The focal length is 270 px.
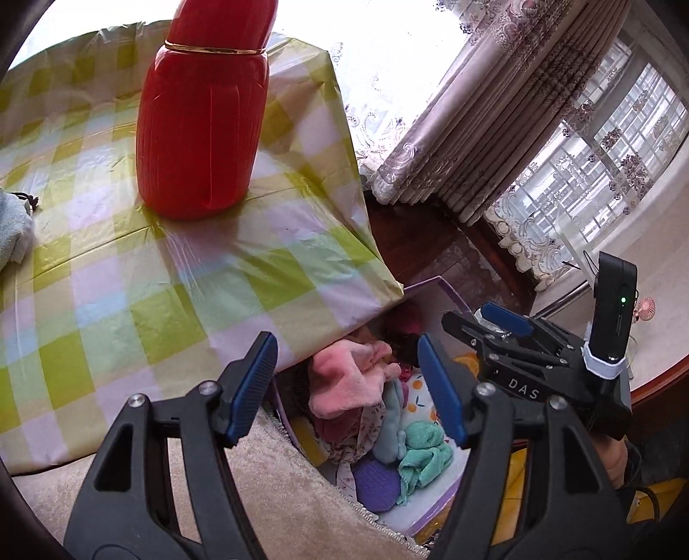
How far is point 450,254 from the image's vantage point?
160.2 centimetres

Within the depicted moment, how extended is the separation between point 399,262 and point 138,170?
1.254 meters

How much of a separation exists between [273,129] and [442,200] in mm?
1673

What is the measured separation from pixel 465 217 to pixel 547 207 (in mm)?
698

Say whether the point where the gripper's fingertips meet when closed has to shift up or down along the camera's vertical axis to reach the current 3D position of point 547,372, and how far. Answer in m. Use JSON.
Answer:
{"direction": "down", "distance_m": 0.029}

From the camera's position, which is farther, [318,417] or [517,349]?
[318,417]

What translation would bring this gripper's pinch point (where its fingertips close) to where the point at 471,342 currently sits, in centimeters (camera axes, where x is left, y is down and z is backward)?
(-9.0, 1.8, -4.2)

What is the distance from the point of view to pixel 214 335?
0.187 m

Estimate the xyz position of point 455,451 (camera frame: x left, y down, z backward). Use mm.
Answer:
(-157, 266, -296)

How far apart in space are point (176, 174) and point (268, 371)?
0.618ft

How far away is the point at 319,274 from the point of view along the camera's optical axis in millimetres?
266

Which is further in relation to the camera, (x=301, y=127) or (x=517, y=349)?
(x=301, y=127)

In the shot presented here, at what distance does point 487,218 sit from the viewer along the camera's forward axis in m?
1.777

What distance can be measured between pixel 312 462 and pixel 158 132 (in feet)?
1.135

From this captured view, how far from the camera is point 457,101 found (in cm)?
87.0

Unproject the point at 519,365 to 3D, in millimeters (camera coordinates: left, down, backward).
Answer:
(-106, 60, -131)

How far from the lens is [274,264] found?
250 millimetres

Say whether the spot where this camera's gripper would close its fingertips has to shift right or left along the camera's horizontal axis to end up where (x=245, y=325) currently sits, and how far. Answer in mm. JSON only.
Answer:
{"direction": "left", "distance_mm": 85}

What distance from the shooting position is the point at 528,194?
159.9 centimetres

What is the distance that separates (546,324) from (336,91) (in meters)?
0.364

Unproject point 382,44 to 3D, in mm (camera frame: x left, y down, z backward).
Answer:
(-116, -770, -659)

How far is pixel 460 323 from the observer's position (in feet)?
0.626

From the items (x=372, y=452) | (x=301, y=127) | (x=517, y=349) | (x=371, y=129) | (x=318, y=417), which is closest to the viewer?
(x=517, y=349)

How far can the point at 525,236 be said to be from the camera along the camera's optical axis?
62.92 inches

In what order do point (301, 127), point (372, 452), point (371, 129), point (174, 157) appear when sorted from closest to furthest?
point (174, 157) < point (372, 452) < point (301, 127) < point (371, 129)

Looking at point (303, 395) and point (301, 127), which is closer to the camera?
point (303, 395)

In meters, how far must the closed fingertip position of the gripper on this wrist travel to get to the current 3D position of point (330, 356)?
0.122
